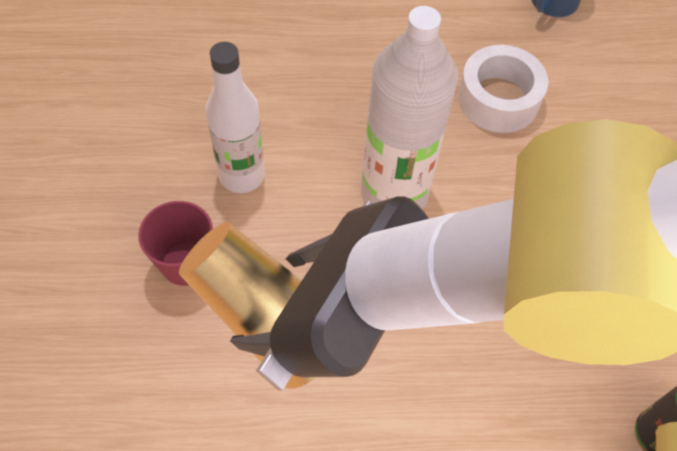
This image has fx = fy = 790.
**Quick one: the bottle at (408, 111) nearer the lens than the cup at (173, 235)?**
yes

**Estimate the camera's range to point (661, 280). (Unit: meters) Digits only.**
0.284

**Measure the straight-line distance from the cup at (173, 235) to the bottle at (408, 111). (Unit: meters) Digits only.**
0.333

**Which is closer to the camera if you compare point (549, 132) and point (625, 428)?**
point (549, 132)

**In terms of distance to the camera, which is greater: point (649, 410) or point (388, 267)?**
point (649, 410)

